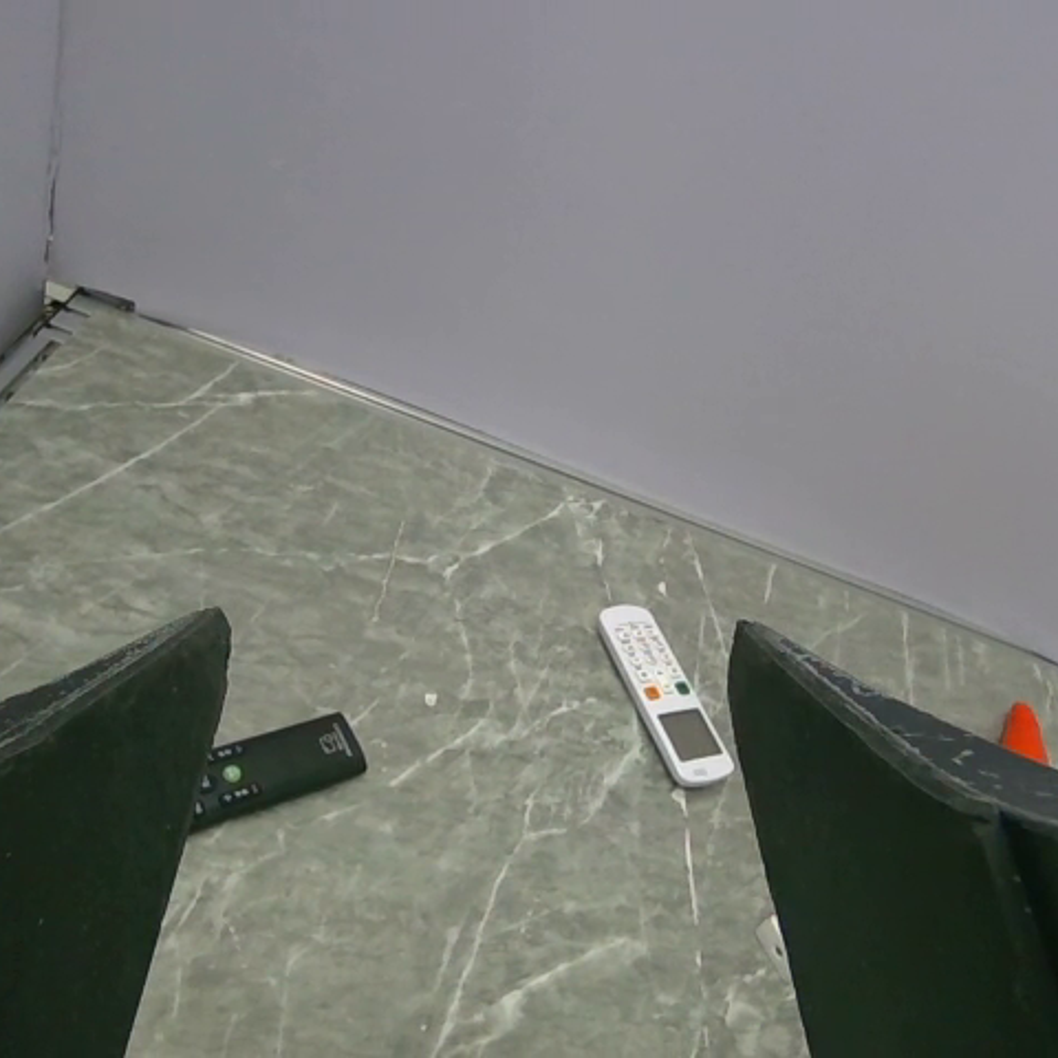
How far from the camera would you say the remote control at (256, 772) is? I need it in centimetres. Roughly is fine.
45 centimetres.
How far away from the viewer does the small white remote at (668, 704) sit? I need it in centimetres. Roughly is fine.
It's roughly 59 centimetres from the lens.
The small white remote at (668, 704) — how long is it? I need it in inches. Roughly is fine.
around 6 inches
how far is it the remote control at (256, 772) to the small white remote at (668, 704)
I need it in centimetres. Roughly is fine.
My estimate is 28 centimetres.
